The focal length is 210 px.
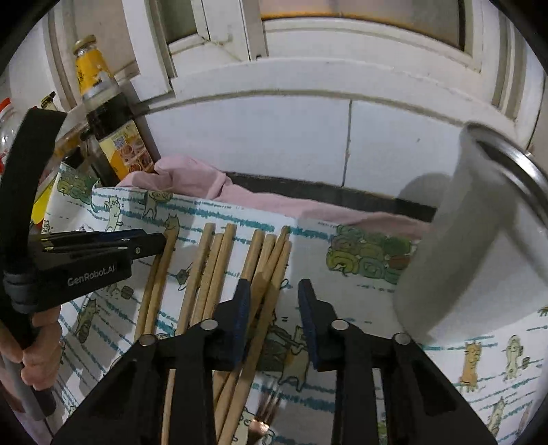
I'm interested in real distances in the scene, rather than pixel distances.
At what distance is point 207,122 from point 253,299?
185 millimetres

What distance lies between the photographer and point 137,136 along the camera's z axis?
0.685 ft

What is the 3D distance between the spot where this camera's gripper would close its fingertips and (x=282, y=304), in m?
0.017

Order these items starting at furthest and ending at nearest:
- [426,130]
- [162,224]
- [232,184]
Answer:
[232,184]
[162,224]
[426,130]

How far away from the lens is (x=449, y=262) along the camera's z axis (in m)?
0.064

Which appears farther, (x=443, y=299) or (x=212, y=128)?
(x=212, y=128)

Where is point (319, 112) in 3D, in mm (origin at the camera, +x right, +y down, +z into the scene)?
(38, -102, 158)

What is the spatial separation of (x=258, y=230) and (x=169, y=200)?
0.334ft

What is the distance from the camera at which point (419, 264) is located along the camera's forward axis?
0.095 meters

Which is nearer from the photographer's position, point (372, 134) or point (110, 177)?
point (372, 134)

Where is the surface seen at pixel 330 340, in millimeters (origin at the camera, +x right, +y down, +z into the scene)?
(20, 40, 68)

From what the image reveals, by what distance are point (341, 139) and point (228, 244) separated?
5.35 inches

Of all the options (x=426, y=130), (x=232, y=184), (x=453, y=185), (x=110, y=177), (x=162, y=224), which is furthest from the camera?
(x=110, y=177)

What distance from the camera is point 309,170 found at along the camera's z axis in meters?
0.208

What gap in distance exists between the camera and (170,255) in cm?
17.4

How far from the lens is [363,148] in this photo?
0.168 metres

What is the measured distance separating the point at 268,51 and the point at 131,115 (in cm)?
18.6

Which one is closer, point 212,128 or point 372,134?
point 372,134

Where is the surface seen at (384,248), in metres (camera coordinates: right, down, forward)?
(0.086, 0.013, 0.150)

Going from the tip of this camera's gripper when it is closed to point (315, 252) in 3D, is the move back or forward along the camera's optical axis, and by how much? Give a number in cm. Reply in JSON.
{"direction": "forward", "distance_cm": 2.9}

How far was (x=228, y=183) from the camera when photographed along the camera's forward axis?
0.217 m

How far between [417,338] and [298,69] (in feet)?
0.748

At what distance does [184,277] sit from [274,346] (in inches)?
3.60

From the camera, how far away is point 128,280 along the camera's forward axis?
161mm

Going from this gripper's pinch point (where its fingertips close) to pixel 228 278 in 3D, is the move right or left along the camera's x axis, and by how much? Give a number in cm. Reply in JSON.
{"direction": "left", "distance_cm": 3.7}

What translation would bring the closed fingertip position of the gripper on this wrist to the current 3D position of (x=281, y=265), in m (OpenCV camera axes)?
(0.004, -0.011, 0.023)

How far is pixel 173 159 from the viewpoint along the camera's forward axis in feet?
0.733
